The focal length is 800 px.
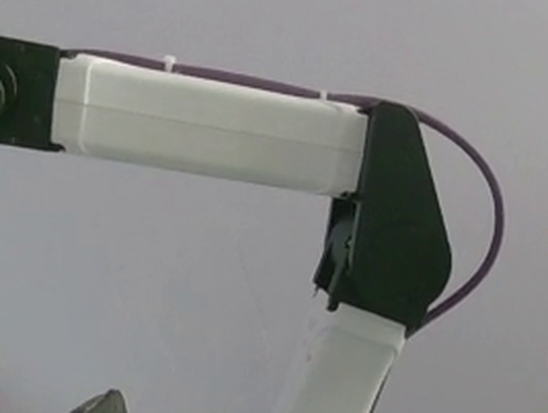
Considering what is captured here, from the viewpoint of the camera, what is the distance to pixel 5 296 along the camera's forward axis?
86.4cm

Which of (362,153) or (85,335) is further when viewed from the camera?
(85,335)

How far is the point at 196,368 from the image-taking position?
0.852 m

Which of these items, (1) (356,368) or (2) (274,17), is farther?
(2) (274,17)

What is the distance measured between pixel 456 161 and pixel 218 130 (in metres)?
0.438

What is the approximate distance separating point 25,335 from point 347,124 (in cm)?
52.1

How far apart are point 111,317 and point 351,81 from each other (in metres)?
0.355

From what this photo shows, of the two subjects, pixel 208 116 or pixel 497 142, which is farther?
pixel 497 142

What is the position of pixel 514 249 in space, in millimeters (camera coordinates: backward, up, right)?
(-847, -46, 259)

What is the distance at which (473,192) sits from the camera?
85.1 cm

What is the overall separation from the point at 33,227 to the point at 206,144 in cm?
44.6

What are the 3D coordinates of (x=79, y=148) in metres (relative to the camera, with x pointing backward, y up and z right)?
(-0.470, 0.031, -0.108)

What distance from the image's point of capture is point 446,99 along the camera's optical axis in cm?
85.9

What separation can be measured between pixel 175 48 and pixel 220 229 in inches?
7.58

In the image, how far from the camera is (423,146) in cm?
47.3

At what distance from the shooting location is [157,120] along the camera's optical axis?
47.5cm

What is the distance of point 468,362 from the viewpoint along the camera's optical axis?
84.0 centimetres

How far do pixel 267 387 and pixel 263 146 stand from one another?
1.423 ft

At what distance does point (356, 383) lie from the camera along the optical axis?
494 mm

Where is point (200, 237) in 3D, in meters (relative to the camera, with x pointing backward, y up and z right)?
(-0.861, -0.034, -0.077)

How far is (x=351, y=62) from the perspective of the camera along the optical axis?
0.865 m
